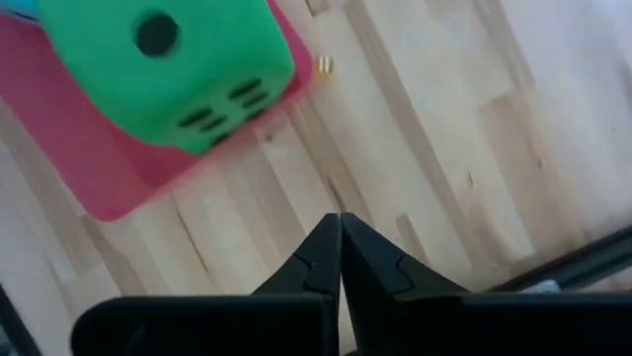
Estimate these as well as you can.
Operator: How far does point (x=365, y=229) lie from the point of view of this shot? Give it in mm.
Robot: 91
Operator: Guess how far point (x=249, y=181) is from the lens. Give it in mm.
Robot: 281
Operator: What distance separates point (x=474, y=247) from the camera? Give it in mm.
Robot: 280
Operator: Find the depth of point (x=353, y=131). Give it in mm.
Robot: 275
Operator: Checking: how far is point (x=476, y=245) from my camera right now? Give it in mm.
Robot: 280
